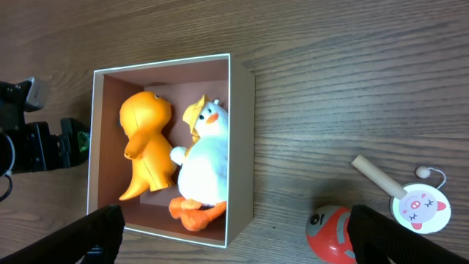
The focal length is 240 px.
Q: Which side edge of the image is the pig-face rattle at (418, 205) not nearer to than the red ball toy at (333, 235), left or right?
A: Left.
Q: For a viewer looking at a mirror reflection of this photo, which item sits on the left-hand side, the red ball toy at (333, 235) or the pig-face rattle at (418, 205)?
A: The pig-face rattle.
